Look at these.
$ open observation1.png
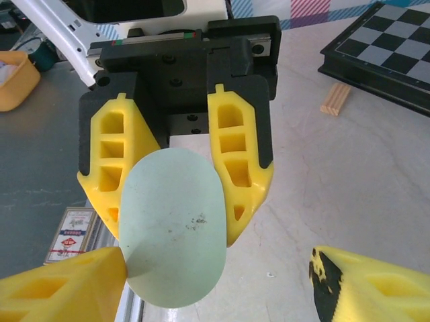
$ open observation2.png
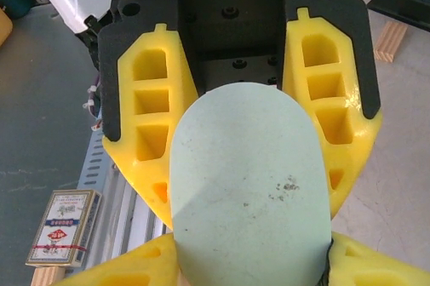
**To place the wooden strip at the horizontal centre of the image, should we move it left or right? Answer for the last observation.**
left

